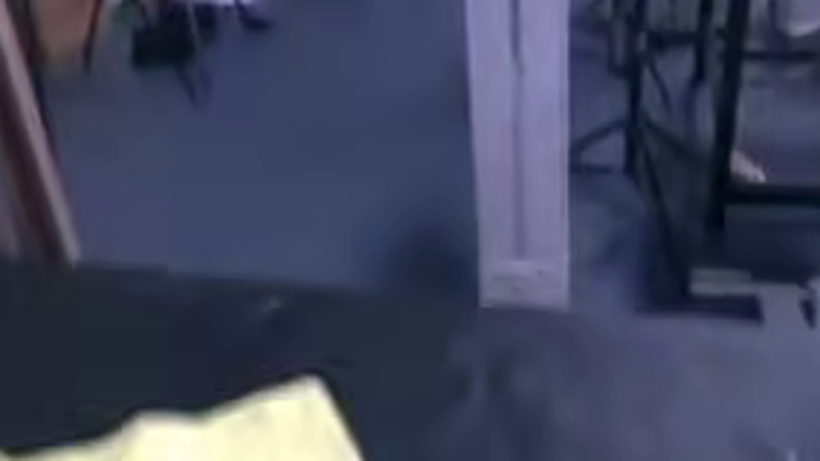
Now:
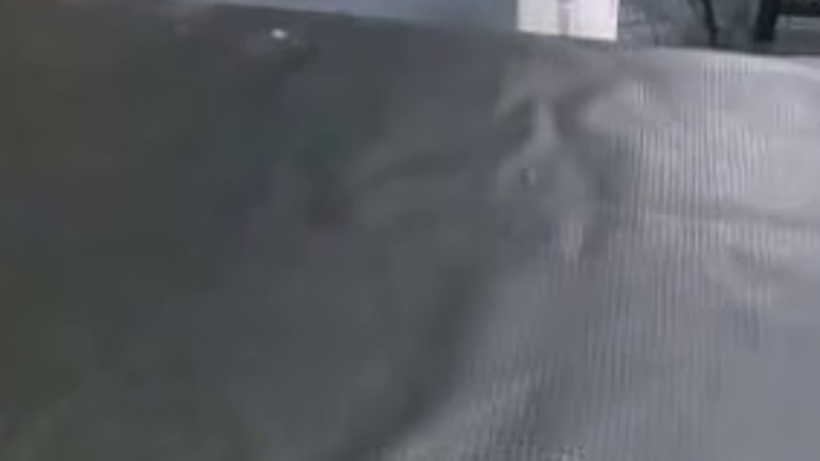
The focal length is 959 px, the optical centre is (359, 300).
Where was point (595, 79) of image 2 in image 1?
[524, 344]
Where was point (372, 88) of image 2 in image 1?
[338, 356]
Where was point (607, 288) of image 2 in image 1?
out of view
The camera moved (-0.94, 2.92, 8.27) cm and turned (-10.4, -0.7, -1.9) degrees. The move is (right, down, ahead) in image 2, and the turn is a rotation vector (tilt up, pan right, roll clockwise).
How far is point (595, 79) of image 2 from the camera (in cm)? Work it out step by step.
Same point in image 1: (524, 344)
Lens distortion: small
With the camera's turn undone = (524, 344) rotated by (10.4, 0.7, 1.9) degrees = (539, 175)
Shift in y = 175 - 79 = 96 px
Pixels from centre = 175 - 300 = -125 px
Depth = (focal length · move down - pixels from centre · move ahead) / shift = (959 · 2.92 - (-125) · 8.27) / 96 = (2800.28 - (-1033.75)) / 96 = 3834.03 / 96 = 39.9 cm
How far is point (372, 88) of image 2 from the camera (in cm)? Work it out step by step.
Same point in image 1: (338, 356)
Lens distortion: small
With the camera's turn undone = (338, 356) rotated by (10.4, 0.7, 1.9) degrees = (351, 181)
Shift in y = 181 - 88 = 93 px
Pixels from centre = 181 - 300 = -119 px
Depth = (focal length · move down - pixels from centre · move ahead) / shift = (959 · 2.92 - (-119) · 8.27) / 93 = (2800.28 - (-984.13)) / 93 = 3784.41 / 93 = 40.7 cm
